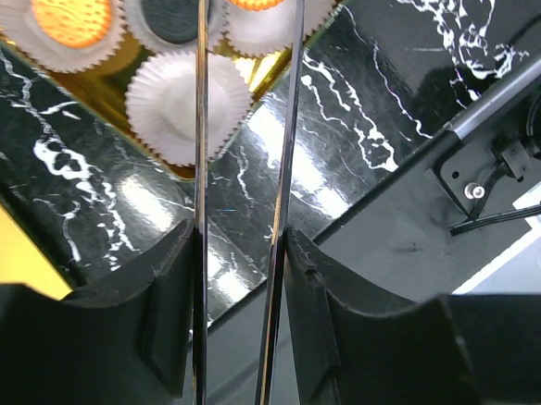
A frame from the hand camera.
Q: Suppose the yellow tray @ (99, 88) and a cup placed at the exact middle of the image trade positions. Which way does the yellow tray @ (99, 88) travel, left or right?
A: Right
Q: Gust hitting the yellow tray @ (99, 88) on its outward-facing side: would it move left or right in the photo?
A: Right
